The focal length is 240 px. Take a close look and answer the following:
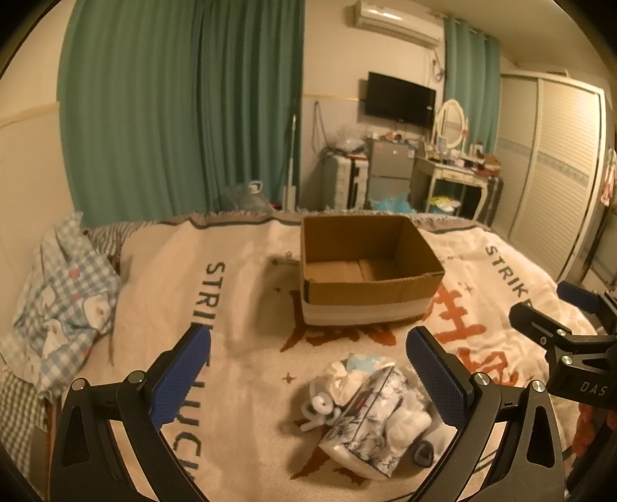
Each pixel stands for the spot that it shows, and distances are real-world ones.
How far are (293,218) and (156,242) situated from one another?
0.35 metres

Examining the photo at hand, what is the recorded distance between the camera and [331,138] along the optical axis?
190.4cm

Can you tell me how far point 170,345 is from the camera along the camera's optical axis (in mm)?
324

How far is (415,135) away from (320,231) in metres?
2.10

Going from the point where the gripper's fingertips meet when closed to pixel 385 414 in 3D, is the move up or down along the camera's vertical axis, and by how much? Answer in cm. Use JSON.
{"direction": "down", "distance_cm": 12.1}

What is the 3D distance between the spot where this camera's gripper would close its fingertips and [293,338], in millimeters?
241

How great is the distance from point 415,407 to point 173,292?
1.400 feet

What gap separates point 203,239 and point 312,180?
5.719 feet

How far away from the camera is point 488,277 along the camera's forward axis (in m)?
0.46

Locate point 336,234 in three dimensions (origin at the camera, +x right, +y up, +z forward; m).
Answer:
(0.061, 0.050, 0.465)

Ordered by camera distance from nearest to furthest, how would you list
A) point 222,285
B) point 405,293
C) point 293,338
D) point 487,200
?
1. point 405,293
2. point 293,338
3. point 222,285
4. point 487,200

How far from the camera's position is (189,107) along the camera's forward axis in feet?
4.79

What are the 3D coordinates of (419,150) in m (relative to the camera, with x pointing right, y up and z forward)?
(1.081, 1.042, 1.904)

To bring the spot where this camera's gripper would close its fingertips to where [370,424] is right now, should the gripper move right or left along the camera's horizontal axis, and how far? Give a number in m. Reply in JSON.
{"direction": "right", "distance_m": 0.064}

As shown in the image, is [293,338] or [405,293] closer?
[405,293]

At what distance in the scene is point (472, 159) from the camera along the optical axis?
5.759ft

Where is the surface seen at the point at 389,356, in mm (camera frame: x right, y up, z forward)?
(128, -147, 327)

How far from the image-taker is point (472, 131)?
177.5cm

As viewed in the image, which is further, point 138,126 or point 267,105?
point 267,105

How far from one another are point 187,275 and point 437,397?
46.9 centimetres

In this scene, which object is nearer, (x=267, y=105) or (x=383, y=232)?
(x=383, y=232)

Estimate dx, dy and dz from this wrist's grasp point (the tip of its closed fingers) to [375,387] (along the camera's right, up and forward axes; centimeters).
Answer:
(7.5, -10.2, 9.2)

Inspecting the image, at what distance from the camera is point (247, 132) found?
6.048 ft

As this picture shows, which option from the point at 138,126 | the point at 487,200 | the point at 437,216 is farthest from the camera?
the point at 487,200

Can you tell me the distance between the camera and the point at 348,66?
1533 millimetres

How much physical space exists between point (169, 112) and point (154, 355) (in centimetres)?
153.8

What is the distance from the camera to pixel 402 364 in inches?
12.30
